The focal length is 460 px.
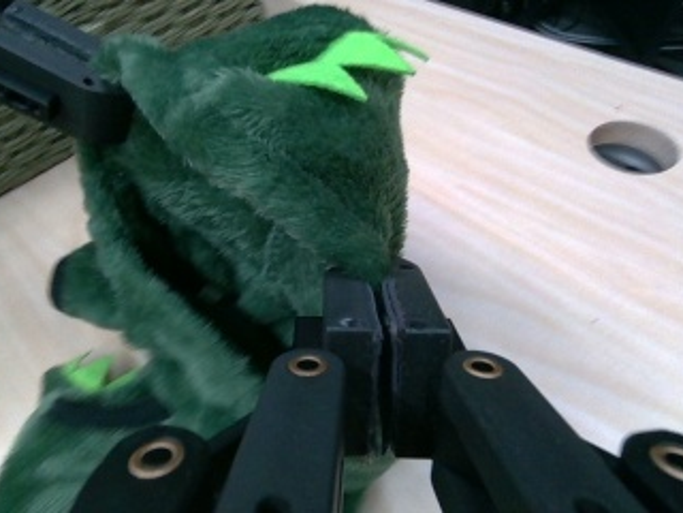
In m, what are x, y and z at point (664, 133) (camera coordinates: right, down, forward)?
(0.199, -0.076, 0.293)

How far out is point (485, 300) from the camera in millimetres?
233

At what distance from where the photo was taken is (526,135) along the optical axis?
0.301 meters

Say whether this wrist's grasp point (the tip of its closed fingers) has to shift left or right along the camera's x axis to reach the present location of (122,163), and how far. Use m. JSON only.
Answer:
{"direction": "left", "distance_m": 0.064}

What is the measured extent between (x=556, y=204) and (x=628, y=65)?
0.152 metres

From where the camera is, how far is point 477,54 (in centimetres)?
35.8

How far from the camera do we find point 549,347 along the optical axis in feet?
0.710

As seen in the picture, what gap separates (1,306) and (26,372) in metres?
0.052

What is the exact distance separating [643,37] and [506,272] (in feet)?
4.448

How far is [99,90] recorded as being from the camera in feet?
0.353

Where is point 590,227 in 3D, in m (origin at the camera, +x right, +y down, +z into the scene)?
(0.133, -0.015, 0.254)

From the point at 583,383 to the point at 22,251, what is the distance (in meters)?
0.318

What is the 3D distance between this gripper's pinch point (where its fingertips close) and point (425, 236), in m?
0.154

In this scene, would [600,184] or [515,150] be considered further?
[515,150]

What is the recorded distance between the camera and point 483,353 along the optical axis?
0.242 ft

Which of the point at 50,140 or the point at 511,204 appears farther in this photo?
the point at 50,140

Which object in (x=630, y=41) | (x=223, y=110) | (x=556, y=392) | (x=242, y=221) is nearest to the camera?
(x=223, y=110)

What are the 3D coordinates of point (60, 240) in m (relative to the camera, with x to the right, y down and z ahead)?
(-0.175, -0.010, 0.279)

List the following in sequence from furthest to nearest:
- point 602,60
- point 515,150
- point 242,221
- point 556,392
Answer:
point 602,60 → point 515,150 → point 556,392 → point 242,221

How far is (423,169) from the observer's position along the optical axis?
290mm

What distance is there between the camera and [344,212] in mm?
94

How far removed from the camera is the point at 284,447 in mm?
53

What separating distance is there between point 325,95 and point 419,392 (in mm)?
59

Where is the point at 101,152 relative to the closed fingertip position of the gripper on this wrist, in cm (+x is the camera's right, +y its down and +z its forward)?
(-7.0, -3.7, 1.2)

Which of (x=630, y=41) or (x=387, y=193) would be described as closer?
(x=387, y=193)

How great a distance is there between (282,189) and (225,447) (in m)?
0.048

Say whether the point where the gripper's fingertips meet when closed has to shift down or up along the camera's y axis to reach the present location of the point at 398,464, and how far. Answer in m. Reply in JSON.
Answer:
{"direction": "down", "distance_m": 0.077}
